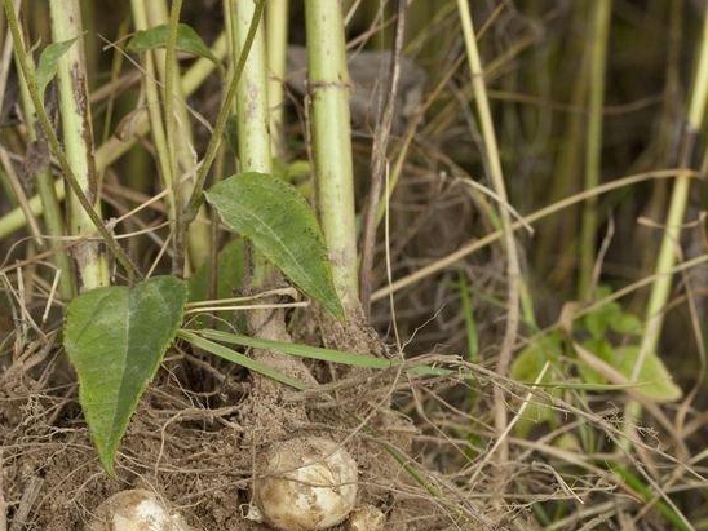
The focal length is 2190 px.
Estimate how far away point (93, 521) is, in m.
0.82
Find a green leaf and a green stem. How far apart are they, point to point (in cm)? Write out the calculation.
Green leaf: at (119, 350), depth ≈ 79.7 cm
Green stem: at (31, 74), depth ≈ 81.4 cm
Gap in the image plane ≈ 10.8 cm
Depth gap = 81.4 − 79.7 = 1.7 cm
Total distance = √(gap in the image plane² + depth gap²) = √(10.8² + 1.7²) = 10.9 cm
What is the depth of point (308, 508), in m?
0.83
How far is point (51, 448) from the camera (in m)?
0.86
